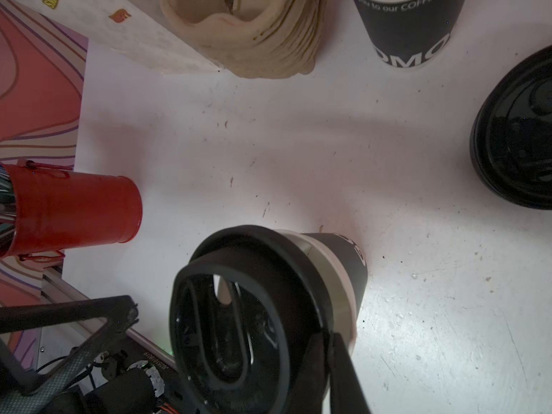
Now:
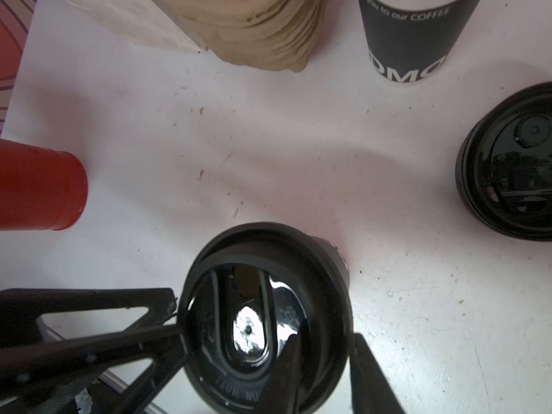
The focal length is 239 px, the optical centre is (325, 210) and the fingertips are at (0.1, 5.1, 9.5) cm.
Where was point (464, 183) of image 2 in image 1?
[477, 161]
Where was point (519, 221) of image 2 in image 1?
[543, 191]
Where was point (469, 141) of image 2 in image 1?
[479, 117]
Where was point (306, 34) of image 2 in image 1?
[308, 39]
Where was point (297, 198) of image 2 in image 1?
[317, 193]
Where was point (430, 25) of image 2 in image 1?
[423, 10]
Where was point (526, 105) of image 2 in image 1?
[539, 70]
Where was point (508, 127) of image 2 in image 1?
[522, 96]
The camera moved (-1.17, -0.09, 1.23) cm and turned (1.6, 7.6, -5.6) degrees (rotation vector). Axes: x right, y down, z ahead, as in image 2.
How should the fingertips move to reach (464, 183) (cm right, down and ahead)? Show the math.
Same point in image 1: (477, 161)
Lens distortion: small
Corrected for the turn = (477, 161) rotated by (-1.6, -7.6, 5.6) degrees = (439, 184)
Disparity in x = 439 - 464 = -25 px
Pixels from centre = 439 - 325 = 114 px
Depth = (focal length * move right - pixels from centre * move ahead) / disparity = (239 * (-1.17) - 114 * 1.23) / (-25) = (-279.63 - 140.22) / (-25) = -419.85 / (-25) = 16.8 cm
Right of the camera = (x - centre x) * depth / focal length = (464 - 325) * 16.8 / 239 = 9.8 cm
Down from the camera = (y - centre y) * depth / focal length = (183 - 210) * 16.8 / 239 = -1.9 cm
Offset = (right, down, depth) - fingertips = (9.8, -1.9, 16.8) - (0.1, 5.1, 9.5) = (9.7, -7.0, 7.3) cm
Between the fingers? no
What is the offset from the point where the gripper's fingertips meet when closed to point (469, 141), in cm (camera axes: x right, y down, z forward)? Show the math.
Same point in image 1: (479, 117)
Lens distortion: small
Corrected for the turn = (479, 117) rotated by (-1.6, -7.6, 5.6) degrees = (443, 144)
Disparity in x = 443 - 469 = -26 px
Pixels from centre = 443 - 325 = 118 px
Depth = (focal length * move right - pixels from centre * move ahead) / disparity = (239 * (-1.17) - 118 * 1.23) / (-26) = (-279.63 - 145.14) / (-26) = -424.77 / (-26) = 16.3 cm
Right of the camera ~ 9.9 cm
Down from the camera ~ -4.5 cm
Offset = (right, down, depth) - fingertips = (9.9, -4.5, 16.3) - (0.1, 5.1, 9.5) = (9.8, -9.6, 6.8) cm
Between the fingers? no
